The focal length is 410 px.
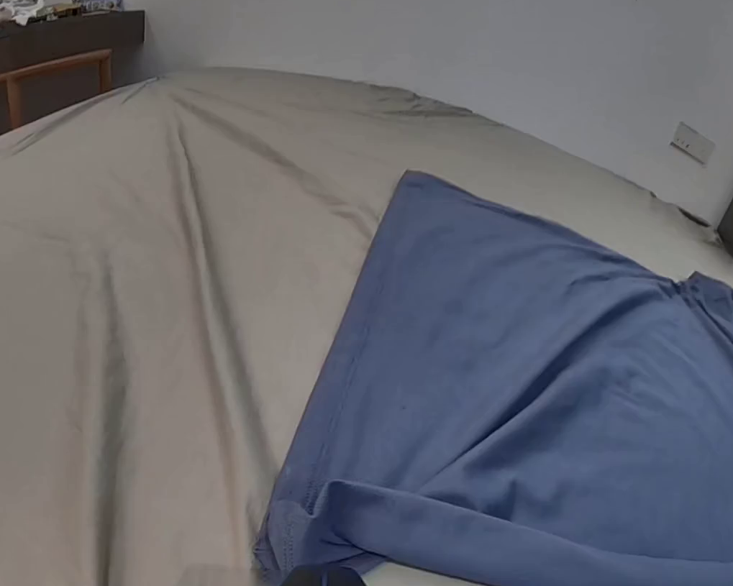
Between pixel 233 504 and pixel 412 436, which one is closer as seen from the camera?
pixel 233 504

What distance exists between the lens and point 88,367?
20.1 centimetres

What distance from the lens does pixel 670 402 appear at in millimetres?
295

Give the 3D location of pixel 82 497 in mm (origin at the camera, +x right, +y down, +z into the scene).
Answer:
(-130, 87, 139)

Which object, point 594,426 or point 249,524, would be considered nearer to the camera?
point 249,524

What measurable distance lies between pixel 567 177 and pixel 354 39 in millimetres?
831

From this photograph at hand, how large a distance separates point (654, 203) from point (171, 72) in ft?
5.713

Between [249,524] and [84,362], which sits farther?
[84,362]

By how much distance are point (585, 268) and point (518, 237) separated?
90 mm

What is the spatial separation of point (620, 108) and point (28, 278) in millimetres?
1579

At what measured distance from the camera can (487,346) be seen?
0.943 ft

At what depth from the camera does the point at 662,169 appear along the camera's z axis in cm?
122.4

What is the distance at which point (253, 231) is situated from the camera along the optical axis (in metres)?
0.355

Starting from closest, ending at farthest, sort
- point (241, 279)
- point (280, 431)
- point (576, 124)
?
1. point (280, 431)
2. point (241, 279)
3. point (576, 124)

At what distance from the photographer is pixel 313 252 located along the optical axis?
1.130ft

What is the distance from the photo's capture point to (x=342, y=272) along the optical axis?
0.326 metres

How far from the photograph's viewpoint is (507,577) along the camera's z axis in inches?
5.93

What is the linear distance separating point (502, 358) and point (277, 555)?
20.2 centimetres

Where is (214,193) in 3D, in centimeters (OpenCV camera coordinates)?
(-15.5, -11.0, 40.8)

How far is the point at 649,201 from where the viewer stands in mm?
1088

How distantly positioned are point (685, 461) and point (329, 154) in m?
0.550

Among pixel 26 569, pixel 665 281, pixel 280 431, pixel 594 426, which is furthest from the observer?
pixel 665 281

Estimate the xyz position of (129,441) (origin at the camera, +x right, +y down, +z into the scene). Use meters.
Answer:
(-0.118, 0.070, 0.170)
